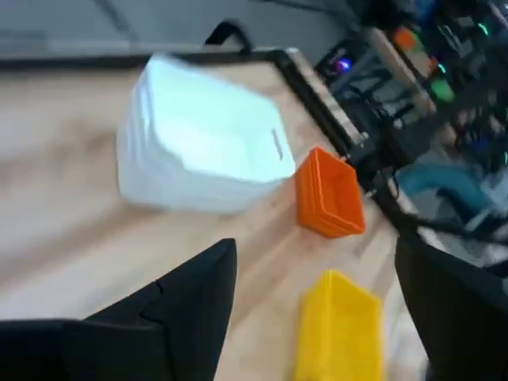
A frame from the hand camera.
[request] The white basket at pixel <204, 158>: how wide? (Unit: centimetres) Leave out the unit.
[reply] 20.7
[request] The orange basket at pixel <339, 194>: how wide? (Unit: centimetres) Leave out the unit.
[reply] 12.4
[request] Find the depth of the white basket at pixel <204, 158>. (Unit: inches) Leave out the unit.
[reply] 15.3
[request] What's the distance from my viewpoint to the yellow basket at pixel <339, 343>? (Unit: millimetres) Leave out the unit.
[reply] 527
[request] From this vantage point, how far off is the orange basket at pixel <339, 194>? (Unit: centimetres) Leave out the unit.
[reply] 68.1
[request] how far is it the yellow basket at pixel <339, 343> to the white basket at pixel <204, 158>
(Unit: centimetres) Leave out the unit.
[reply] 35.1
